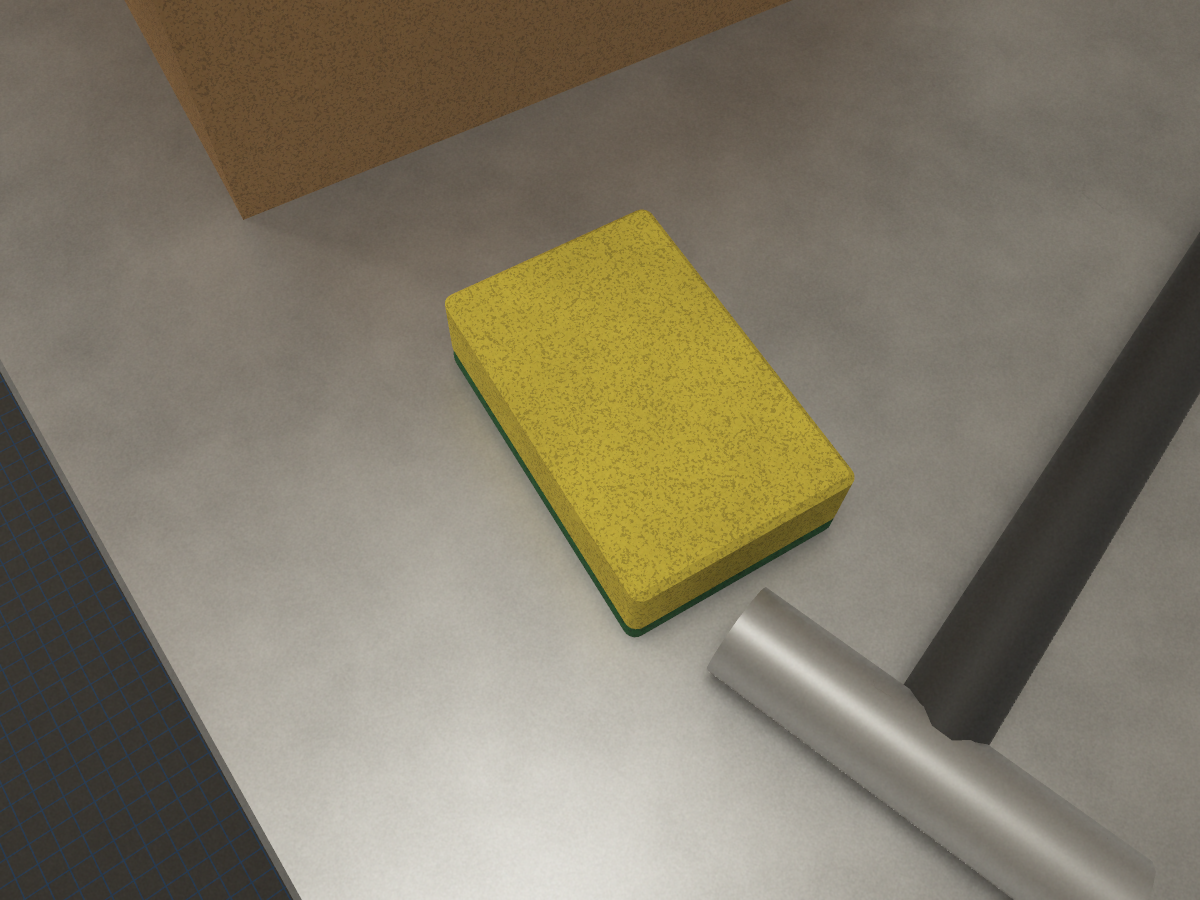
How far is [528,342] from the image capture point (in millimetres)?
298

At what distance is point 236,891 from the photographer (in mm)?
902

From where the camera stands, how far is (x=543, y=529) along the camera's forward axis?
0.307 meters

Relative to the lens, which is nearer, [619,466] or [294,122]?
[619,466]

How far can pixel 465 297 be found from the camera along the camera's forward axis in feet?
1.001

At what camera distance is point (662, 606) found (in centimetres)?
27.8

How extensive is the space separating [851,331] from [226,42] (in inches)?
8.10

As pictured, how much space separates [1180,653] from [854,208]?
173 mm

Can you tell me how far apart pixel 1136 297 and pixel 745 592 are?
6.75 inches

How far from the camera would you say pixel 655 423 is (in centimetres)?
28.7

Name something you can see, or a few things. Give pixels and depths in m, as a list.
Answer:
- sponge (644, 418): 0.288 m

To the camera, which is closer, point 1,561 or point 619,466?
point 619,466

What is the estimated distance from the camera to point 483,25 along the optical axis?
34.3 centimetres

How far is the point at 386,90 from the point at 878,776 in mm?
254

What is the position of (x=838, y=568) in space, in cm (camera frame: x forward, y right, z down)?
(30.3, 6.8, 3.4)

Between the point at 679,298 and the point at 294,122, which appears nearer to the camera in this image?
the point at 679,298

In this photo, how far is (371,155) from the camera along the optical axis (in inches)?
14.30

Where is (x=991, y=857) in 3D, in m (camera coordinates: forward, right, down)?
(0.248, 0.092, 0.095)
